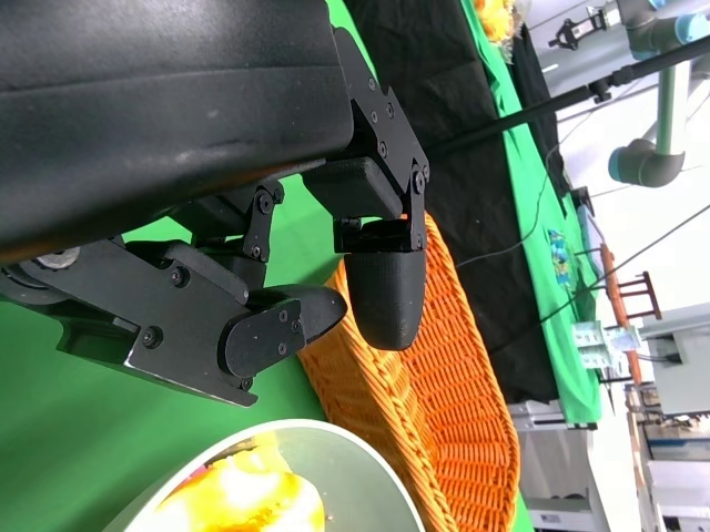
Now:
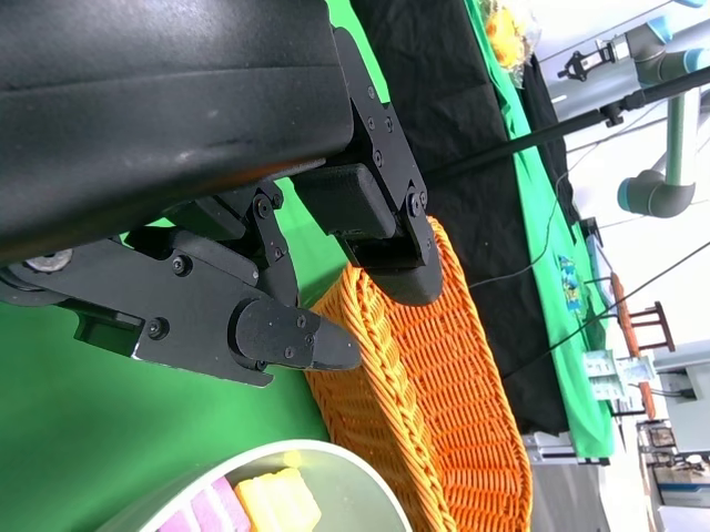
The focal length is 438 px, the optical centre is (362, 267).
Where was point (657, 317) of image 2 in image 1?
[645, 287]
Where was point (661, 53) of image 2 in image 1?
[653, 20]
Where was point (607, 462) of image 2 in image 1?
[595, 427]
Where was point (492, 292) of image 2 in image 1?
[483, 268]
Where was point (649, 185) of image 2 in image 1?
[640, 155]
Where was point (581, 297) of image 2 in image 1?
[571, 270]
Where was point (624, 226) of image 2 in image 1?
[614, 196]
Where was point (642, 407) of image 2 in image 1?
[629, 373]
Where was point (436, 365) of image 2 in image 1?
[428, 348]
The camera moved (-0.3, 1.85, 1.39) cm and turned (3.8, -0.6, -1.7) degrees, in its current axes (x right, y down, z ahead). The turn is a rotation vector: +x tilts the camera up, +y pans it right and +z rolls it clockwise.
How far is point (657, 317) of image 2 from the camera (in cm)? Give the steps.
In image 1: (645, 287)
Lens distortion: small
With the camera's turn undone = (645, 287) rotated by (-3.8, 0.6, 1.7) degrees = (652, 325)
Shift in y = 325 - 317 = 8 px, too small to triangulate
Estimated depth ~ 105.8 cm
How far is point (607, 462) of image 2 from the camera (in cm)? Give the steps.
In image 1: (595, 427)
Lens distortion: small
With the camera's turn undone = (595, 427) rotated by (-3.8, 0.6, 1.7) degrees = (602, 469)
Shift in y = 469 - 462 = 7 px, too small to triangulate
Estimated depth ~ 87.9 cm
